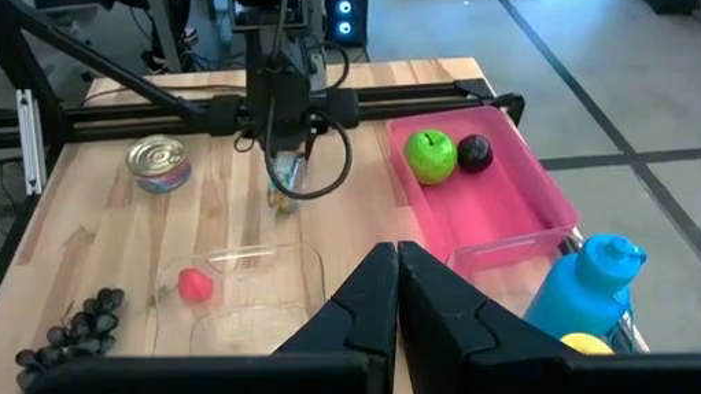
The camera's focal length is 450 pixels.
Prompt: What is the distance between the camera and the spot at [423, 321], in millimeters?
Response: It's about 80 millimeters away.

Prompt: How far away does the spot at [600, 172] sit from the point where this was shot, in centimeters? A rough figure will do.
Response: Somewhere near 197 centimeters.

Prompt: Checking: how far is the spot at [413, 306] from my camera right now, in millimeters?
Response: Close to 88 millimeters.

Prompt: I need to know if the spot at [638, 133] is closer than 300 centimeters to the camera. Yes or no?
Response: Yes.

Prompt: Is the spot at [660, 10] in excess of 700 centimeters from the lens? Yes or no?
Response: No.

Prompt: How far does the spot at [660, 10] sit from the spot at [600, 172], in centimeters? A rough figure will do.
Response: roughly 200 centimeters

